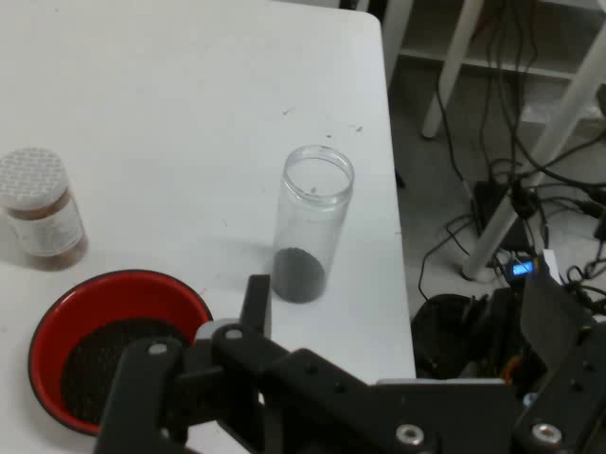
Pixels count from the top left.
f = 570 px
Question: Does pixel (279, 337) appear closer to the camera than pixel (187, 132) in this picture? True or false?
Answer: true

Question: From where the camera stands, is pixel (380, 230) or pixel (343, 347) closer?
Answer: pixel (343, 347)

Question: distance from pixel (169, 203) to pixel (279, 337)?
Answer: 0.212 meters

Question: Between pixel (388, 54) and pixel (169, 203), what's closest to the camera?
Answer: pixel (169, 203)

